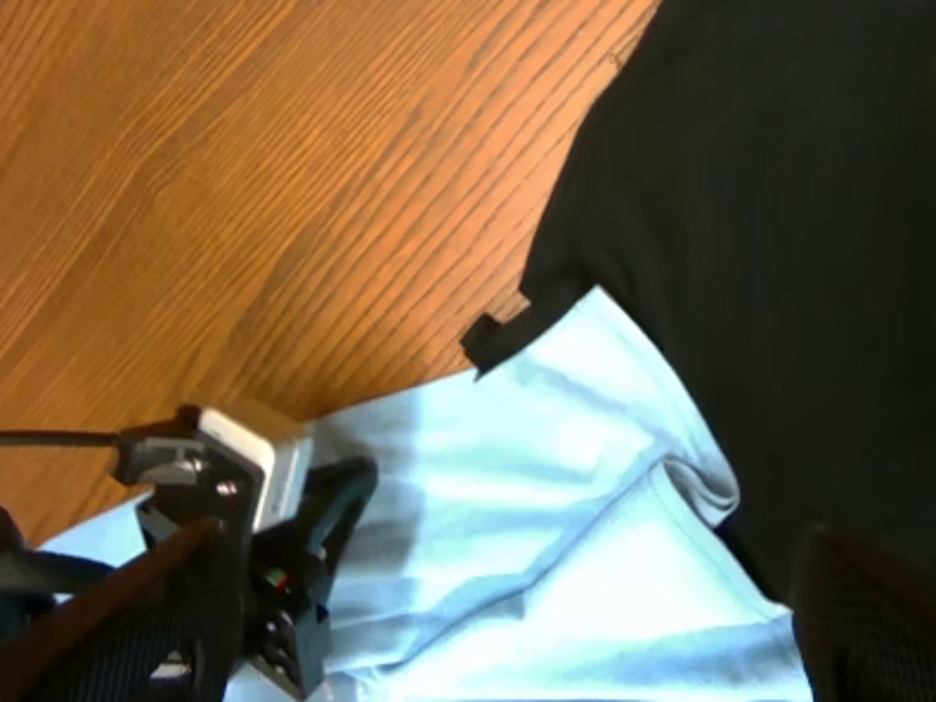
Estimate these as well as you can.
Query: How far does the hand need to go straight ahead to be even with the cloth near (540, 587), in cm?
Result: 22.4 centimeters.
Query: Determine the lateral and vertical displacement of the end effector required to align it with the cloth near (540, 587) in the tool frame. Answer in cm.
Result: 1.1 centimeters to the right; 23.9 centimeters down.
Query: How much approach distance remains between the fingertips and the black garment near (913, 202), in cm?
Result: 24.7 centimeters.
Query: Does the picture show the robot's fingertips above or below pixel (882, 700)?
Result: Above.
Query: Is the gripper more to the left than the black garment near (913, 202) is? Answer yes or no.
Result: Yes.
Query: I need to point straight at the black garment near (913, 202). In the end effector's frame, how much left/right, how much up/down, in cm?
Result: 17.2 centimeters to the right; 3.6 centimeters down.
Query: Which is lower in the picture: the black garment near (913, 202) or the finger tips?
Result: The finger tips.
